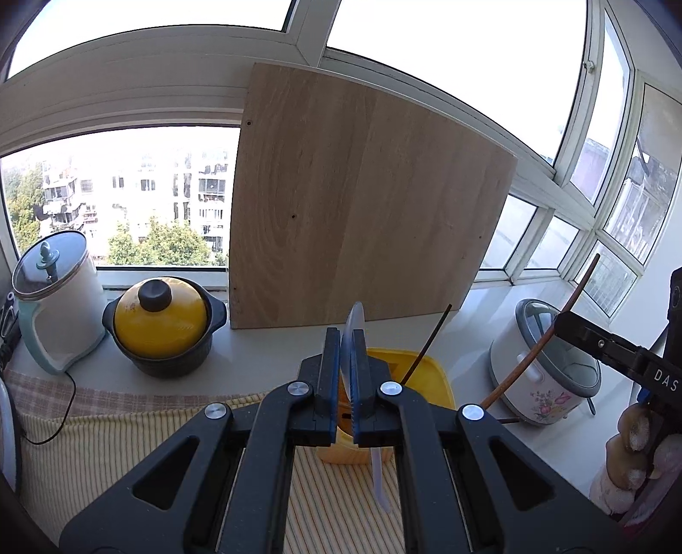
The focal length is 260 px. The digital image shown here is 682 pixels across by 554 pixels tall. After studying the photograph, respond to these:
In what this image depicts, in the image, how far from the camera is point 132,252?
38.8cm

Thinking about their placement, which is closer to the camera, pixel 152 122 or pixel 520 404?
pixel 152 122

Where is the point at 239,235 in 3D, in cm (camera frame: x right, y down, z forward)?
(-13.3, -5.4, 32.8)

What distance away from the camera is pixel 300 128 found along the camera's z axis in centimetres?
28.1

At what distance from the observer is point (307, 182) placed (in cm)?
32.5

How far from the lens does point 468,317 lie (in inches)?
24.26

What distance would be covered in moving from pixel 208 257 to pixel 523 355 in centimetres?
60.3

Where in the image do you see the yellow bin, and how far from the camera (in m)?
(432, 376), 0.284 m

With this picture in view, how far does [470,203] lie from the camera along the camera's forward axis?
1.492 feet

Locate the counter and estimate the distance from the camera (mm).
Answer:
[273, 342], 418 mm

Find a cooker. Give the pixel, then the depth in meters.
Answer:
[543, 376], 0.318 meters

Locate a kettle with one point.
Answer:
(58,299)

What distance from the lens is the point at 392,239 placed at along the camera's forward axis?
1.414ft

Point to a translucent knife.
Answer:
[357, 325]

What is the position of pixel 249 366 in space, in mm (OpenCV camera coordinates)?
(-138, 135, 368)

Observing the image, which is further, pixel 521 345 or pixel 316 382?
pixel 521 345

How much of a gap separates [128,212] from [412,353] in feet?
1.632

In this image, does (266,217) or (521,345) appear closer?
(266,217)

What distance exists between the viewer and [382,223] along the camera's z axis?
0.406 metres

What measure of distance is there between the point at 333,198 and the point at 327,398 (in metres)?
0.311

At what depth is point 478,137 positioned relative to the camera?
0.379 m

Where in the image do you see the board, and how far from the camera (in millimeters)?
(363, 204), 375 millimeters

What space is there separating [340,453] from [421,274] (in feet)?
1.197
